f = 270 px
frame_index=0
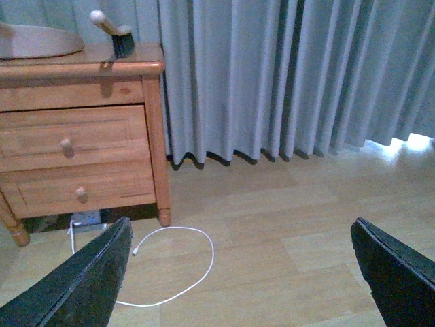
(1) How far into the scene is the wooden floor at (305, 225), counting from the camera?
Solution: 35.9 in.
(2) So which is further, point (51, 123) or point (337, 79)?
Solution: Point (337, 79) is further.
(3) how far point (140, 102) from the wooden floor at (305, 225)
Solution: roughly 25.8 in
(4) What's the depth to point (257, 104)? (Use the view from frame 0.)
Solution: That's 37.3 in.
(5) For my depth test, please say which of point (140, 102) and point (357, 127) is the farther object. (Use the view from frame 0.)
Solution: Point (357, 127) is further away.
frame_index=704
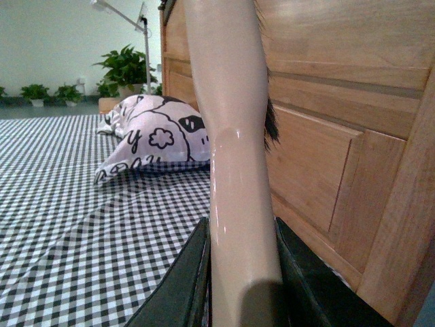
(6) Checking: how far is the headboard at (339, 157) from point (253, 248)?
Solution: Looks like 16.9 in.
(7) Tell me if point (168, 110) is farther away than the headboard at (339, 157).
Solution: Yes
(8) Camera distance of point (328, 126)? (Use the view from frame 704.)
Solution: I'd estimate 18.8 in.
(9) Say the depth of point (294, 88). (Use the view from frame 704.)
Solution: That's 21.5 in.
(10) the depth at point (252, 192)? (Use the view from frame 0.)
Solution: 41.9 in.
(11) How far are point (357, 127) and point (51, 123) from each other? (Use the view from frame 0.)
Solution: My estimate is 39.1 in.
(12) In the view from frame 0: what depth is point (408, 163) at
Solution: I'd estimate 48.1 in.
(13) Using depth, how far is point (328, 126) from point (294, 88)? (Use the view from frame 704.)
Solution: Approximately 4.6 in.
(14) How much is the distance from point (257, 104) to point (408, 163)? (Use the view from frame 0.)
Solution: Roughly 31.7 in in a straight line.
